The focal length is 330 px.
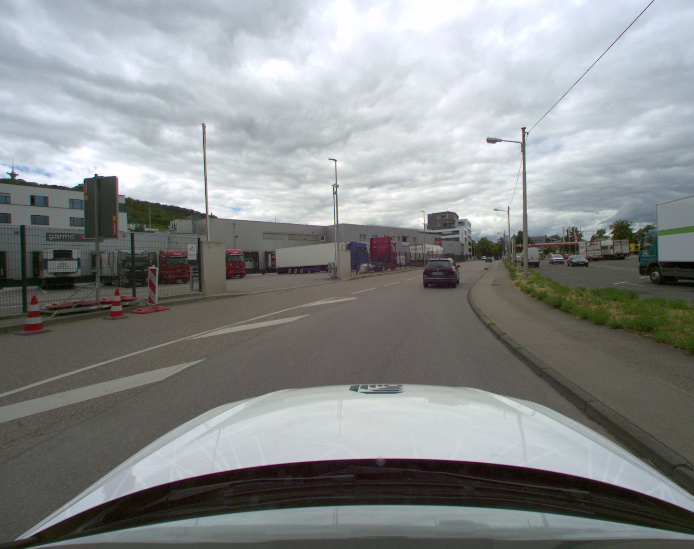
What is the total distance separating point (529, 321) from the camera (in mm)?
6881

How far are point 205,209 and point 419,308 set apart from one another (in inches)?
379

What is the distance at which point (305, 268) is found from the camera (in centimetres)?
4875

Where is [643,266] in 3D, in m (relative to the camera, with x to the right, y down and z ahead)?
(15.06, -0.41, 15.44)

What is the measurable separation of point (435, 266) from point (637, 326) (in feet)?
38.7

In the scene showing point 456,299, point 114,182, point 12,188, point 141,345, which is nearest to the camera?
point 141,345

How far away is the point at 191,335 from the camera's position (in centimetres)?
690

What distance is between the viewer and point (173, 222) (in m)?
58.0

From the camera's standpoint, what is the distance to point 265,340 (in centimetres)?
644

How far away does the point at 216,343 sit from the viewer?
20.8 feet

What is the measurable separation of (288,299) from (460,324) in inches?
289

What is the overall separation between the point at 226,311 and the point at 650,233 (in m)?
19.2

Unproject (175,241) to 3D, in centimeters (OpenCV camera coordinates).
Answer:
(-2718, -530, 5448)

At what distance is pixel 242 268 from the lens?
44.0 m

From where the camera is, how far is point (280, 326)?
795 cm

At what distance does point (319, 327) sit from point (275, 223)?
61.5 metres

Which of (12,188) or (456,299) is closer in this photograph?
(456,299)

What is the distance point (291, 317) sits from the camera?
354 inches

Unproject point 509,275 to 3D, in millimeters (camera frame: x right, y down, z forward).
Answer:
(11388, 84, 21954)

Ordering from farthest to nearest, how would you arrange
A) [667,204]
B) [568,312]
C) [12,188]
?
[12,188] → [667,204] → [568,312]

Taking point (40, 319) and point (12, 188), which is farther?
point (12, 188)

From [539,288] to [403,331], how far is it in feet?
26.3

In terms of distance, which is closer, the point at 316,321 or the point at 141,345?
the point at 141,345
